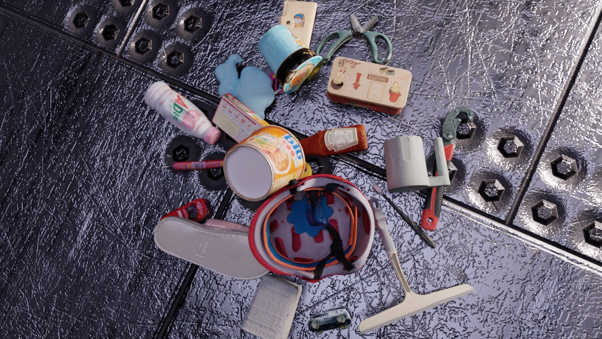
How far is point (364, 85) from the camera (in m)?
0.896
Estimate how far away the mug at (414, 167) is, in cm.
88.3
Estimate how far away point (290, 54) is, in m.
0.899
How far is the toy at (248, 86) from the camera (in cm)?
99.4
